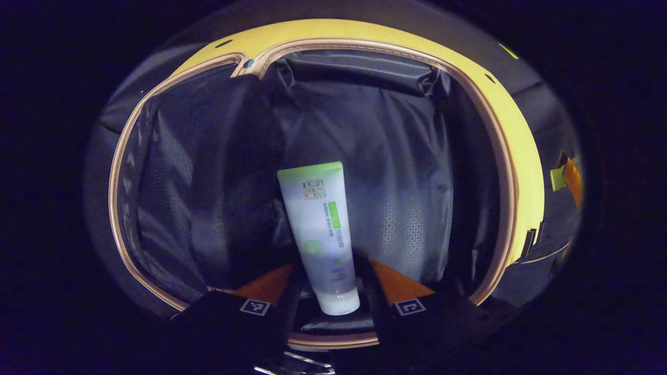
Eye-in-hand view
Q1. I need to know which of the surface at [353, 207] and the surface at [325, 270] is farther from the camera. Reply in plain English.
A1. In this photo, of the surface at [353, 207] and the surface at [325, 270], the more distant one is the surface at [353, 207].

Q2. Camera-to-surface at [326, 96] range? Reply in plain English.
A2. The surface at [326, 96] is at a depth of 15.9 centimeters.

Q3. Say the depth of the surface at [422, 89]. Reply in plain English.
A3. The surface at [422, 89] has a depth from the camera of 15.8 centimeters.

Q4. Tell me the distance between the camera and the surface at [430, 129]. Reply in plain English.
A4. The image puts the surface at [430, 129] at a depth of 16.5 centimeters.

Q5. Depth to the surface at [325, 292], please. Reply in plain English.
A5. The image puts the surface at [325, 292] at a depth of 11.0 centimeters.

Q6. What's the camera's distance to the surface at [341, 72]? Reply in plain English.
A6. In this image, the depth of the surface at [341, 72] is roughly 14.3 centimeters.

